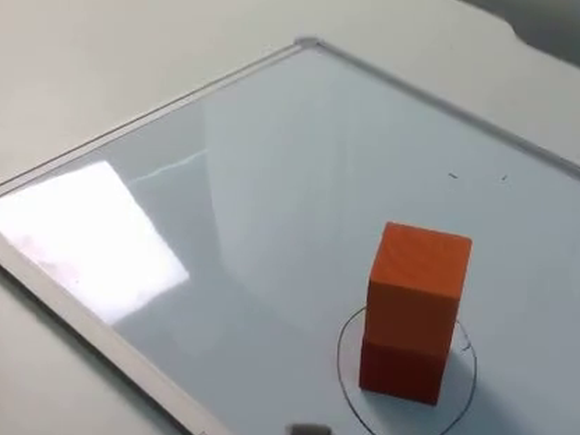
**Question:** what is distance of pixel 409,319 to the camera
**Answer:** Pixel 409,319 appears at a camera distance of 45.9 centimetres.

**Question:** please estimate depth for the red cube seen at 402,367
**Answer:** The z-distance from the camera to the red cube seen at 402,367 is 49.0 centimetres.

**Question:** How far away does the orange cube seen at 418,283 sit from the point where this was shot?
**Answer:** The orange cube seen at 418,283 has a depth from the camera of 44.6 centimetres.

